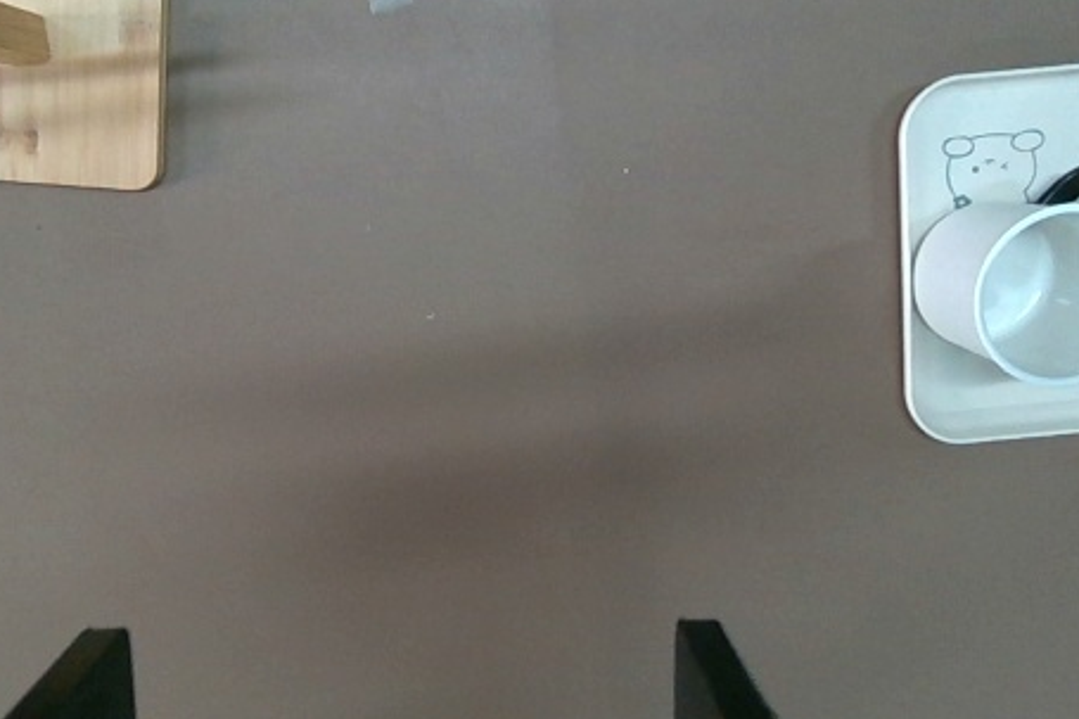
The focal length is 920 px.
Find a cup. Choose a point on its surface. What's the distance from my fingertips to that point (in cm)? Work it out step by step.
Where the fingertips would meet: at (409, 645), depth ~ 16.4 cm
Cup: at (1046, 285), depth ~ 54.9 cm
Forward = object depth - fingertip depth = 54.9 - 16.4 = 38.5 cm
Right of the fingertips ~ 35.9 cm
Down from the fingertips ~ -6.9 cm
Total distance = sqrt(forward**2 + right**2 + down**2) = sqrt(38.5**2 + 35.9**2 + (-6.9)**2) = 53.1 cm
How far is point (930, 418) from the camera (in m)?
0.558
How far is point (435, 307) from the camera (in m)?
0.552
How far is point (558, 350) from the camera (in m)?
0.555
